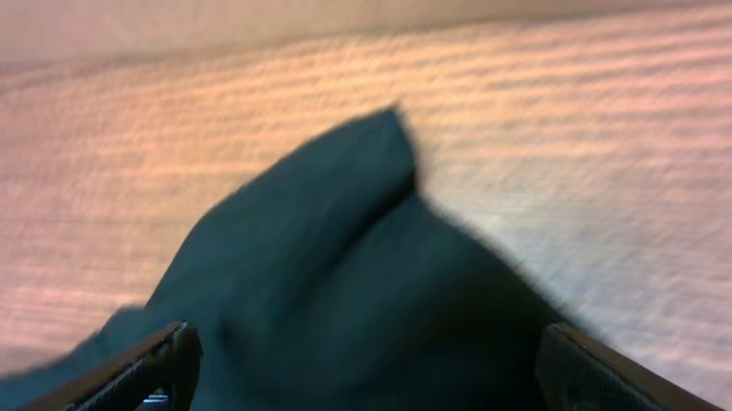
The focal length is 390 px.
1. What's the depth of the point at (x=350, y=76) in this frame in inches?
7.3 in
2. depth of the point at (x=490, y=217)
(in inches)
5.7 in
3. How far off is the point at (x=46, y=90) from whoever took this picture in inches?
9.4 in
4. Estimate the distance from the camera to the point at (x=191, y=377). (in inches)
3.6 in
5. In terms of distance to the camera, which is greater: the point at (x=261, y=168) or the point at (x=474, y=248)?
the point at (x=261, y=168)
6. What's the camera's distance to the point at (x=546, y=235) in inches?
5.5 in
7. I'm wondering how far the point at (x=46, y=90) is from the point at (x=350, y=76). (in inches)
7.7 in
